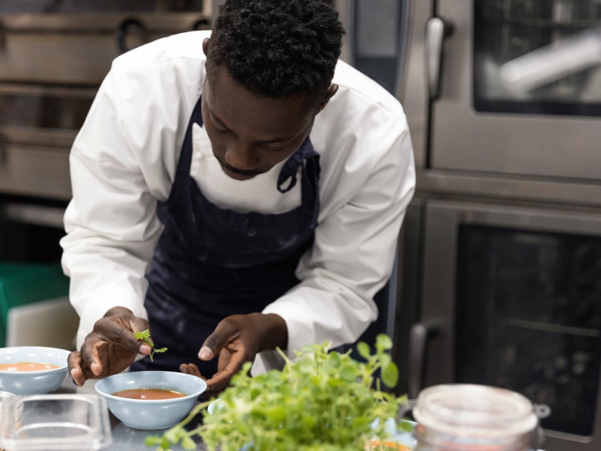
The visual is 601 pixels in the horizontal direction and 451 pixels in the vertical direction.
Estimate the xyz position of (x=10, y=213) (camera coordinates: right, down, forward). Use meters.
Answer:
(-1.01, -0.04, 3.00)

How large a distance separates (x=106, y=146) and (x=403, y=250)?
40.5 inches

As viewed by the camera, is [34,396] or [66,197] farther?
[66,197]

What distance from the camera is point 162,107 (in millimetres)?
1490

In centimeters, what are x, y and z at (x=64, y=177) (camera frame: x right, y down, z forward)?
(-75, -15, 273)

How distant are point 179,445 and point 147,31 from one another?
1733 millimetres

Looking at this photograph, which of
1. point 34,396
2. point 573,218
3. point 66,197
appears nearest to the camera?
point 34,396

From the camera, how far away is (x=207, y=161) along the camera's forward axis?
150 cm

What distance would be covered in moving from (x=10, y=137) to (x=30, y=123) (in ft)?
0.29

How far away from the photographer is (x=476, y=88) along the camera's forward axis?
2186 millimetres

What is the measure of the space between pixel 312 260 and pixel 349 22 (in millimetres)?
908

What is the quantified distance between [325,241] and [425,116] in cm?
76

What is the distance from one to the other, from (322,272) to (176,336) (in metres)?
0.32

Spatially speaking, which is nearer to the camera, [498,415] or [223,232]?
[498,415]

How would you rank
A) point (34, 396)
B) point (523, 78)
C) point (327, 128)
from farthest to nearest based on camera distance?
point (327, 128), point (34, 396), point (523, 78)

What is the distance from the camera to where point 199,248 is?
1.61 meters

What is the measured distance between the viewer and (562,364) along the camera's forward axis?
2.19 meters

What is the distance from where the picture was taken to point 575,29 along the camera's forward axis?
208 cm

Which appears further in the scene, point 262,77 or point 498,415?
point 262,77

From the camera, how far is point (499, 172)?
2.18 m

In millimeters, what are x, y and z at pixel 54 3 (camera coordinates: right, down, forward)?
(-787, -709, 2743)

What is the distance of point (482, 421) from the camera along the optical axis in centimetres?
71

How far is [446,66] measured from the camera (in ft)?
7.23
